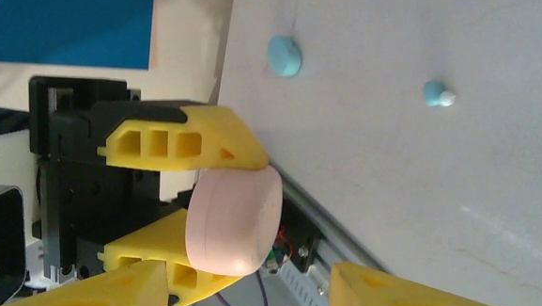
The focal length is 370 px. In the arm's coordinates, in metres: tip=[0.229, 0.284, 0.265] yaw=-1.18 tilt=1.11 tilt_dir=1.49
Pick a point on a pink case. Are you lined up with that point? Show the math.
Pink case: pixel (233, 217)
Going straight down, the gripper lands: right of the image
Error right in the image ≈ -0.031 m
Error up in the image ≈ 0.007 m
Image right, in the arm's axes = (cos(yaw), sin(yaw)) = (cos(-1.18), sin(-1.18)) = (0.381, -0.925)
Image up, in the arm's axes = (-sin(yaw), cos(yaw)) = (0.925, 0.381)
Move = error right * image right + error up * image up = -0.031 * (0.381, -0.925) + 0.007 * (0.925, 0.381) = (-0.005, 0.031) m
New position = tip + move = (0.229, 0.284) + (-0.005, 0.031) = (0.224, 0.315) m
Distance to move = sqrt((-0.005)^2 + 0.031^2) = 0.031 m
Lined up (within 0.02 m)? 0.031 >= 0.02, so no
